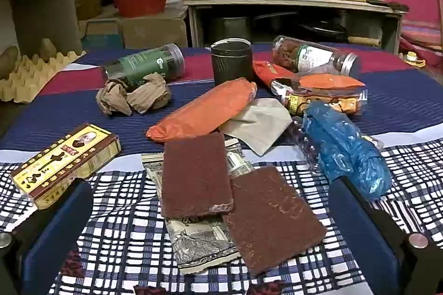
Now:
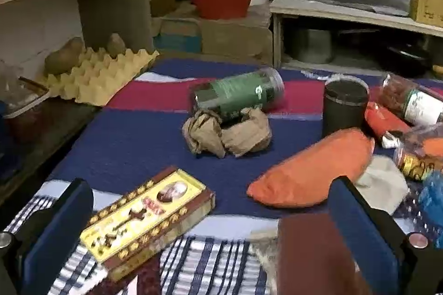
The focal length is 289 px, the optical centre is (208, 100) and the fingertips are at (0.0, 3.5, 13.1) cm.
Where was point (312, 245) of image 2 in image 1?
[190, 159]
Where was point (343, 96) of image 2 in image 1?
[226, 51]
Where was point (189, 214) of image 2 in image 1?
[97, 152]
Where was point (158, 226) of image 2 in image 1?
[72, 162]
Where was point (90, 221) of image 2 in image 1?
[21, 168]
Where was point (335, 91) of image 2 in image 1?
[220, 49]
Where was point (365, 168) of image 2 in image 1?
[249, 107]
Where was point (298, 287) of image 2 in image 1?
[178, 190]
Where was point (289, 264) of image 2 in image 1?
[170, 174]
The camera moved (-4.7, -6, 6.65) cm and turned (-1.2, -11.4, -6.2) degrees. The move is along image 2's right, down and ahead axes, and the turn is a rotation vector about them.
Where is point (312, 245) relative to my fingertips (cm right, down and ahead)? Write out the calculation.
Match in image 1: (190, 159)
Lens distortion: too large to triangulate
Depth ≈ 18.1 cm
Right of the camera ≈ 7.5 cm
Down from the camera ≈ 10.6 cm
Offset = (right, down, depth) − fingertips = (7.5, 10.6, 18.1) − (0.0, 3.5, 13.1) = (7.5, 7.1, 5.0) cm
Between the fingers? no
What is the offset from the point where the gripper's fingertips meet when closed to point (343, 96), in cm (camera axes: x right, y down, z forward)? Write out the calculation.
Match in image 1: (226, 51)
Lens distortion: too large to triangulate
Depth ≈ 30.1 cm
Right of the camera ≈ 15.2 cm
Down from the camera ≈ -0.5 cm
Offset = (right, down, depth) − fingertips = (15.2, -0.5, 30.1) − (0.0, 3.5, 13.1) = (15.2, -4.0, 17.0) cm
Between the fingers? no
